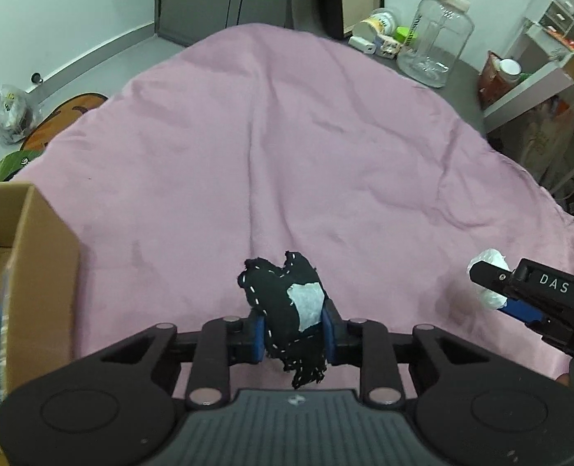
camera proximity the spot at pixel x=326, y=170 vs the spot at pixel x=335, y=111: The spot at pixel x=326, y=170.
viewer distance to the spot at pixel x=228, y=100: 31 cm.
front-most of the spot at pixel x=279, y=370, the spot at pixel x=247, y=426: The spot at pixel x=247, y=426.
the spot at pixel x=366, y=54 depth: 54 cm.
